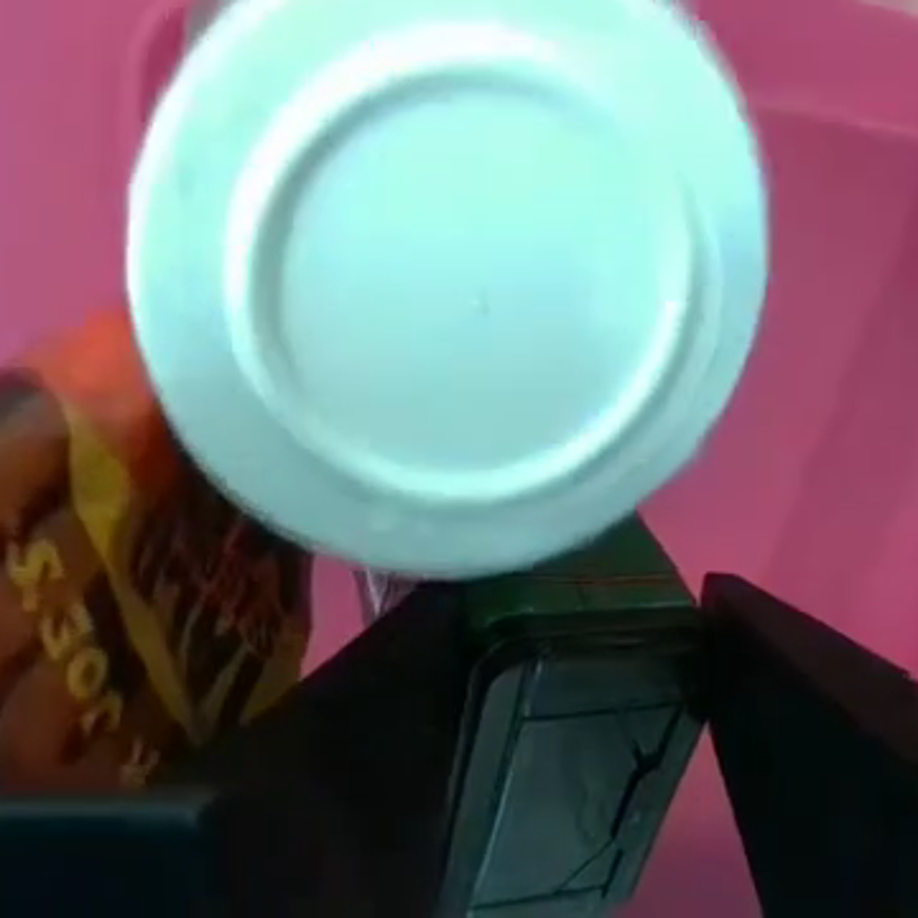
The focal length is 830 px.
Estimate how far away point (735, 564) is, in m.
0.21
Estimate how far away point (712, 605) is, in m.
0.10
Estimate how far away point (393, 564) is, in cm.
6.1
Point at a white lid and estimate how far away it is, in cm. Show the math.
Position in the image: (450, 187)
Edge pixels: (128, 288), (763, 288)
Size in pixels = 763 - 128 = 635 px
True size ≈ 4.3 cm
Depth = focal length · true size / size in pixels = 830 · 4.3 / 635 = 5.6 cm
